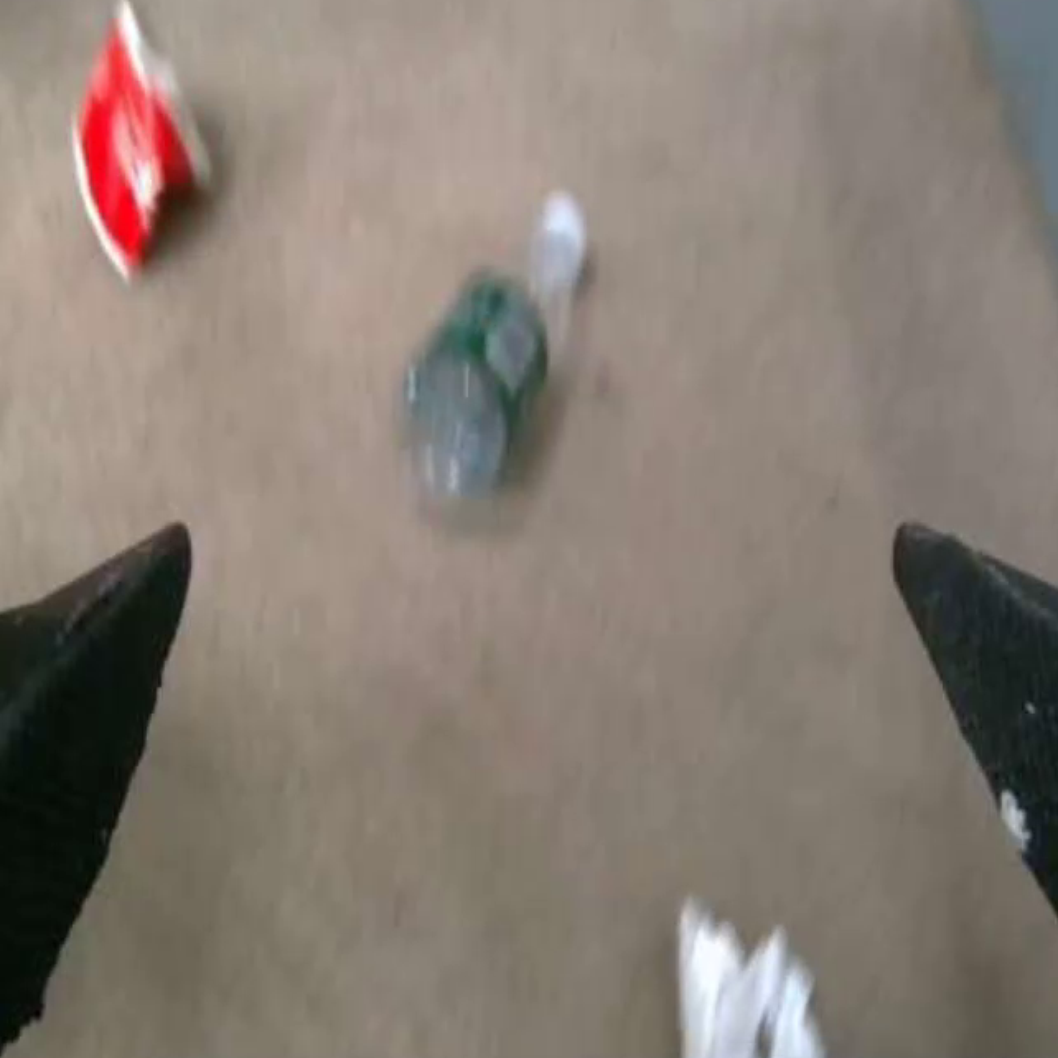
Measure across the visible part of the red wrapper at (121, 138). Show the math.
True span ≈ 8.0 cm
Opposite edges: (77, 158), (187, 111)
Span in the image = √((187 − 77)² + (158 − 111)²) = 120 px
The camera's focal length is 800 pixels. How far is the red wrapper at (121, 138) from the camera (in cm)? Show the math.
Depth = focal length × true span / span in the image = 800 × 8.0 / 120 = 53.3 cm
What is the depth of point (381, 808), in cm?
34.3
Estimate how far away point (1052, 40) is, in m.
0.430
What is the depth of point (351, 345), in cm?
47.8
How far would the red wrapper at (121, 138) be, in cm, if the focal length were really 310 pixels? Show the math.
Depth = focal length × true span / span in the image = 310 × 8.0 / 120 = 20.7 cm
